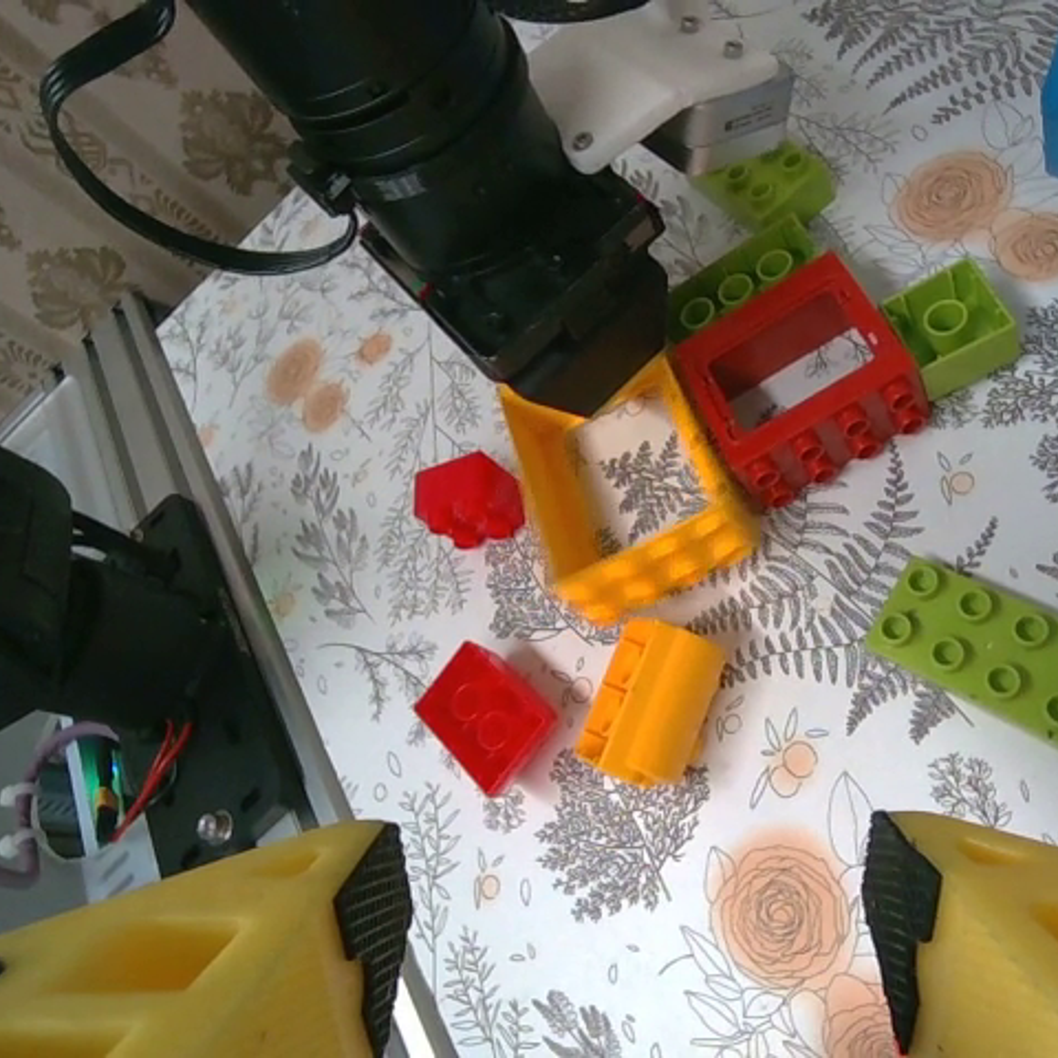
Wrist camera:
To bring the green lego at pixel (1028, 662) to the middle of the view, should the image content be dragged left or right?
A. left B. right
A. left
Sliding the camera sideways to get the green square brick at pixel (783, 181) out of the shot quickest, which way should it move, right or left?
A. left B. right
A. left
If the green square brick at pixel (783, 181) were nudged slightly rightward in the image, would it get farther sideways from the green lego at pixel (1028, 662)?
A. yes B. no
B. no
If this image loads line by line from the top down, which of the green lego at pixel (1028, 662) or the green square brick at pixel (783, 181) appears on screen first?
A. the green lego B. the green square brick
B. the green square brick
